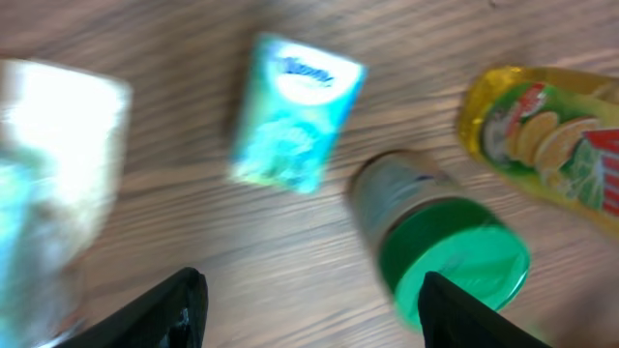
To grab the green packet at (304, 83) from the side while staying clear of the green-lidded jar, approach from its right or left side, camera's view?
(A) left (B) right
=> (A)
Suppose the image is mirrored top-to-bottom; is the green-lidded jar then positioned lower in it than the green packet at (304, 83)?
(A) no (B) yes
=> (A)
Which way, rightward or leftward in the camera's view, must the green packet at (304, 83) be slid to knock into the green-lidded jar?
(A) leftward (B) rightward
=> (B)
